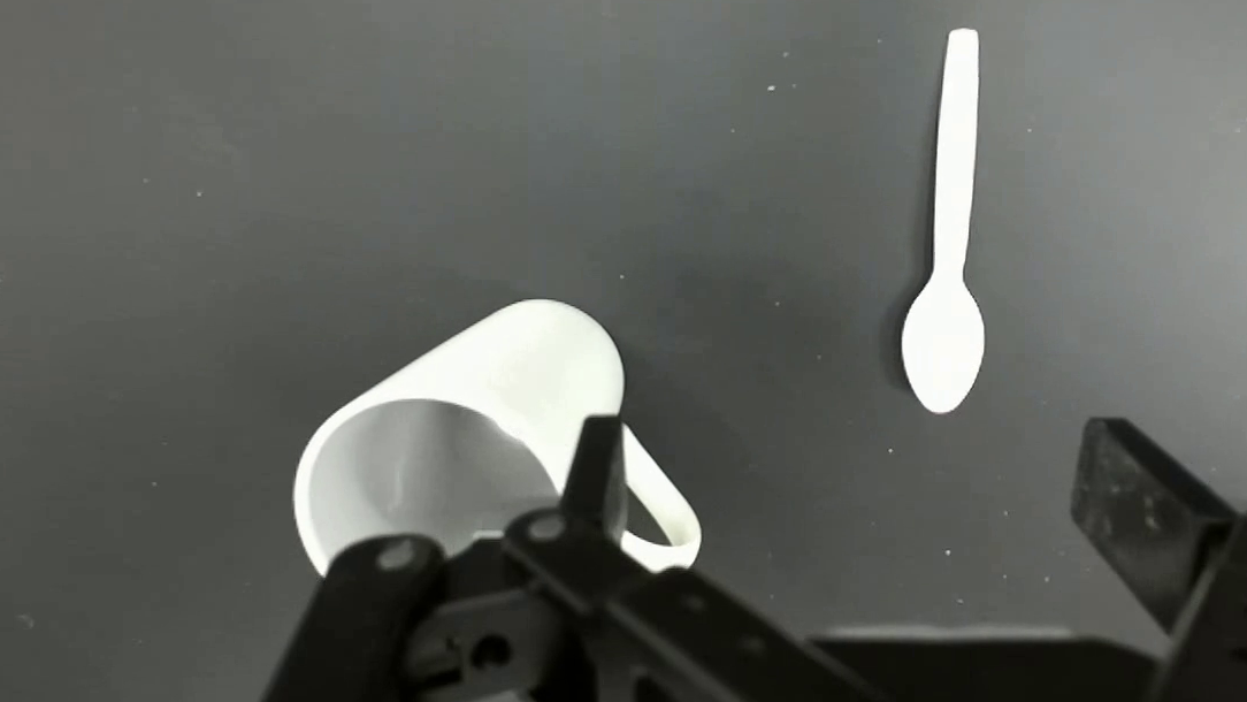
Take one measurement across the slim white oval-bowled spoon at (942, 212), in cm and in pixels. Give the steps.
Actual span ~ 13.2 cm
Opposite edges: (942, 76), (942, 413)
Span in the image = 413 - 76 = 337 px
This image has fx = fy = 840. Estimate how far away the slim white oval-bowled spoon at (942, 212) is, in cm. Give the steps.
Distance = focal length * actual span / span in the image = 840 * 13.2 / 337 = 32.9 cm
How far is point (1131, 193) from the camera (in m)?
0.323
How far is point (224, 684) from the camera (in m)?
0.447
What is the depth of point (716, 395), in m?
0.365
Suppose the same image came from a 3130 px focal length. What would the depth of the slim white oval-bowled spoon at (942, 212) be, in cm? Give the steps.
Distance = focal length * actual span / span in the image = 3130 * 13.2 / 337 = 122.6 cm
